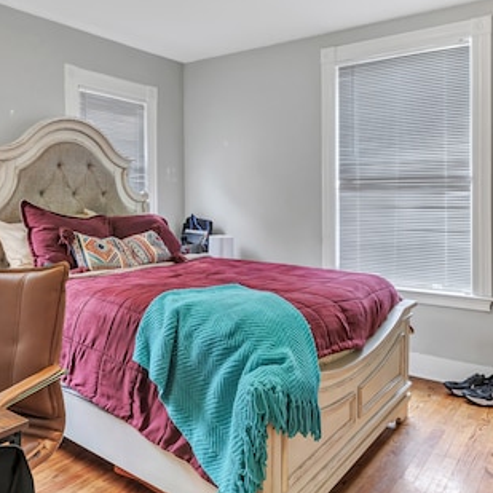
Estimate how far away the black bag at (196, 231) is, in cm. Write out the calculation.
Edge pixels: (193, 214), (193, 253)
Physical size: about 35.7 cm
Size in the image = 253 - 214 = 39 px
Focal length: about 500 px
Depth = focal length * physical size / size in the image = 500 * 35.7 / 39 = 457.7 cm
